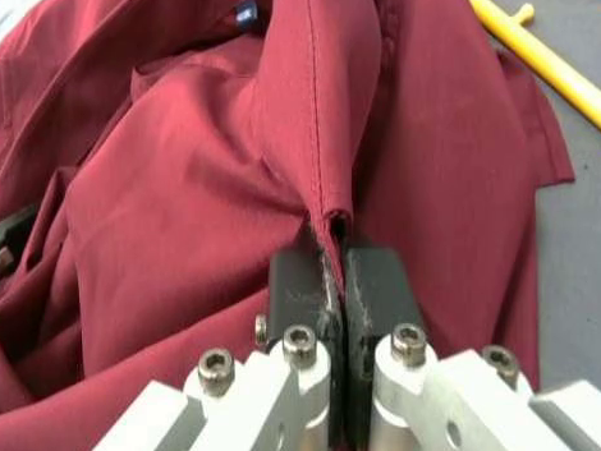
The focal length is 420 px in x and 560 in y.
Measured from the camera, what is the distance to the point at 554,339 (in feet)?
0.616

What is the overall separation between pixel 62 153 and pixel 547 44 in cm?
32.0

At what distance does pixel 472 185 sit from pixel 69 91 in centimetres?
24.7

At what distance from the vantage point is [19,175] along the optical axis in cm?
27.2

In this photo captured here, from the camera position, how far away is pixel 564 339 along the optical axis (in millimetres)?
187

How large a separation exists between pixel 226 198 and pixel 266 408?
0.103m

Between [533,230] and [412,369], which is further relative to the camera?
[533,230]

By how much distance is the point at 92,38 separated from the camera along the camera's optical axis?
10.25 inches

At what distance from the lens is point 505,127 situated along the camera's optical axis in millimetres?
181

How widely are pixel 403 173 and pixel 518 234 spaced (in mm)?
57

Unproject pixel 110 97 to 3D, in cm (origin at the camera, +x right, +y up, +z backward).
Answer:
(-12.8, 6.5, -27.7)

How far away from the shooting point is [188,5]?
268 mm

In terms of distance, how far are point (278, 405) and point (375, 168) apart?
11.2 centimetres

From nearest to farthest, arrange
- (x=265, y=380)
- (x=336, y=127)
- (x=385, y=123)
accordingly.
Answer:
(x=265, y=380)
(x=336, y=127)
(x=385, y=123)

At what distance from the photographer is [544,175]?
22.2 cm

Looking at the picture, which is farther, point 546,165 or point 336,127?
point 546,165

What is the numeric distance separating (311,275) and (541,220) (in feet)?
0.512

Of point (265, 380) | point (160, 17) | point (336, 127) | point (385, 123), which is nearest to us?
point (265, 380)

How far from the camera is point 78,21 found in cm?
33.5

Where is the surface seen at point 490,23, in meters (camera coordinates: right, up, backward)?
(0.123, 0.098, -0.276)

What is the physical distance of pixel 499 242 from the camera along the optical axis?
174 millimetres

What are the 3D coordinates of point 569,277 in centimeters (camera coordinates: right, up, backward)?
(12.6, -1.9, -19.7)

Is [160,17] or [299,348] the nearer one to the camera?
[299,348]
